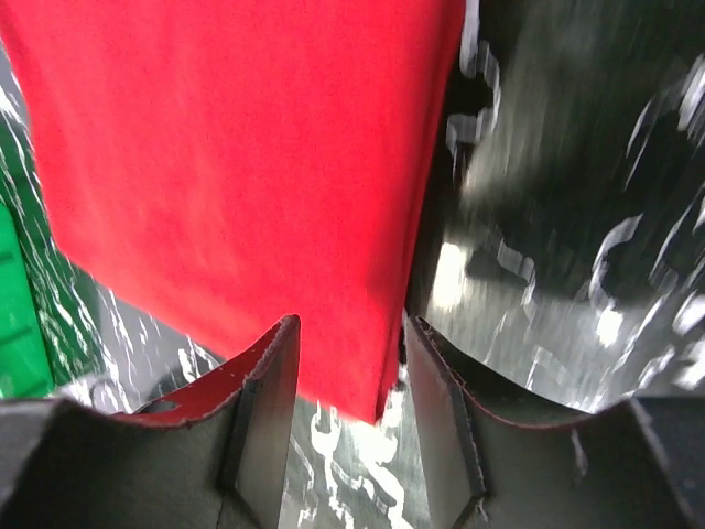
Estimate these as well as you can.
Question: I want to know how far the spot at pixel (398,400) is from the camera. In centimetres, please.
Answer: 21.0 cm.

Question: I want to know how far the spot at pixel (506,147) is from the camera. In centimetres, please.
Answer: 13.2 cm.

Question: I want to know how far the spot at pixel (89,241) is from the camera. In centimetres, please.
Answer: 26.5 cm.

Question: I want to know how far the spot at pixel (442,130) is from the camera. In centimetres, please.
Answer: 14.1 cm.

